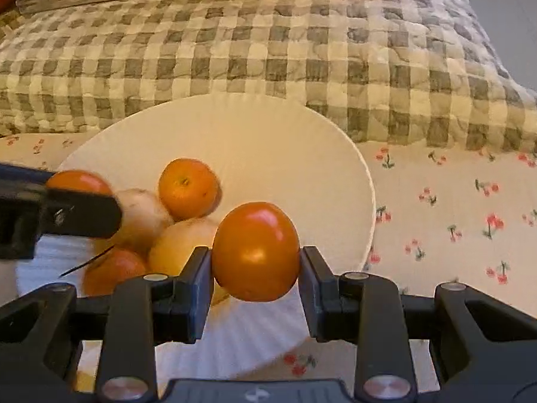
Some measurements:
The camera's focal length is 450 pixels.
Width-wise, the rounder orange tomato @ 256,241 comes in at 3 cm.
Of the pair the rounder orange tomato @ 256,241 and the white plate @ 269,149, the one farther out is the white plate.
